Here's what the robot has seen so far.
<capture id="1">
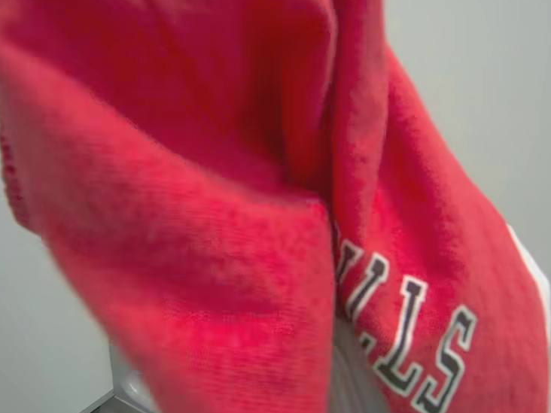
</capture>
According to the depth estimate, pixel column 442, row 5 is 47.1 cm from the camera.
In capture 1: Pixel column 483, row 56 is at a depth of 46.5 cm.
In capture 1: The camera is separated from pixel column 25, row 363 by 55.6 cm.
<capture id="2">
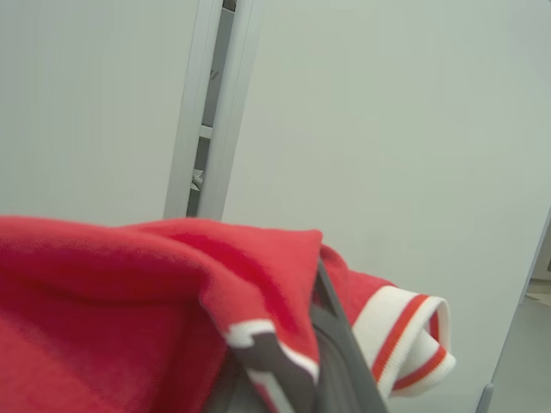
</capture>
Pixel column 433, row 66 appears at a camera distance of 71.9 cm.
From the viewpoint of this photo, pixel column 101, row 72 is 46.1 cm away.
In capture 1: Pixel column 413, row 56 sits 49.9 cm from the camera.
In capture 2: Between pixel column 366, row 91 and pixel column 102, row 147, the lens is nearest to pixel column 102, row 147.
